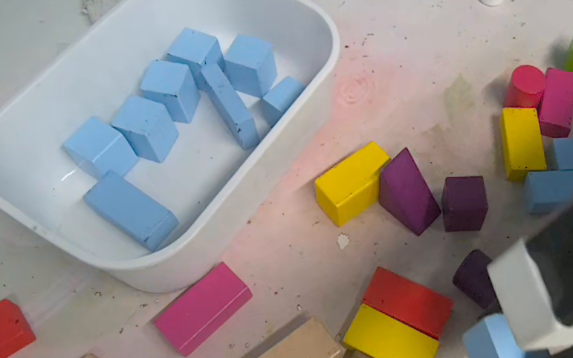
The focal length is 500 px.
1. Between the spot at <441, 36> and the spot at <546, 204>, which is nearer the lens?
the spot at <546, 204>
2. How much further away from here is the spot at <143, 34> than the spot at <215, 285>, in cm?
9.6 centimetres
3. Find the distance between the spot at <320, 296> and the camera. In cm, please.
35.8 centimetres
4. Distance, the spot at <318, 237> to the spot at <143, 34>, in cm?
20.2 centimetres
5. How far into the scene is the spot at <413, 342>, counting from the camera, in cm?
31.1 centimetres
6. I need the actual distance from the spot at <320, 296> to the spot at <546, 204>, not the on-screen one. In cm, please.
18.7 centimetres
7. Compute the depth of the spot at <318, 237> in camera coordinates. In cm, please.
38.5 centimetres
